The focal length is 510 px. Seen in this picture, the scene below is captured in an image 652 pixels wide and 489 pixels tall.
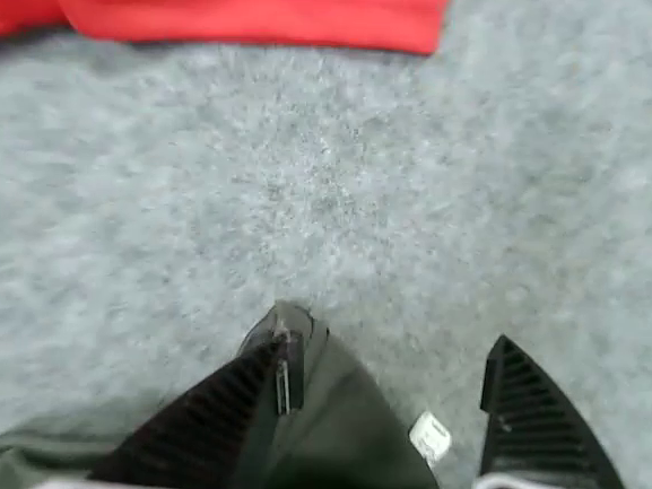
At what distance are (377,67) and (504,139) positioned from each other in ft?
0.155

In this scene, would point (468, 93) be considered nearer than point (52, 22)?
No

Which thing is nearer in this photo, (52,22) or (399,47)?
(52,22)

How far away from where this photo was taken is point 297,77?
0.476 feet

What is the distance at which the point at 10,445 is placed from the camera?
0.149 metres

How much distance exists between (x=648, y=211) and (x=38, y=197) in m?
0.194

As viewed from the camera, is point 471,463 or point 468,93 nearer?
point 468,93

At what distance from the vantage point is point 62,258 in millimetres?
142

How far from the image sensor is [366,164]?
0.155 meters

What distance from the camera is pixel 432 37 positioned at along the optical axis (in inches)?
5.75

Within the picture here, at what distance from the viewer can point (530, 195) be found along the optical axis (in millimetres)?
170

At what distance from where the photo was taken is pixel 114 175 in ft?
0.460

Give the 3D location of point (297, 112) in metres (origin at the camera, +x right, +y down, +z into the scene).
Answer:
(-0.008, -0.038, 0.147)

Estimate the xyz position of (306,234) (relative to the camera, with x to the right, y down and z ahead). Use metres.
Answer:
(-0.006, -0.003, 0.156)

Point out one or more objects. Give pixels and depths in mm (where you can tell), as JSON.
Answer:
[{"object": "red shirt", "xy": [241, 3], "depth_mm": 133}, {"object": "small white tag", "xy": [431, 436], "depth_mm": 183}, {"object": "olive shirt", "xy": [332, 426]}]

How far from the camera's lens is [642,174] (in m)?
0.178

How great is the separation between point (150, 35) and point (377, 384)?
12.6cm
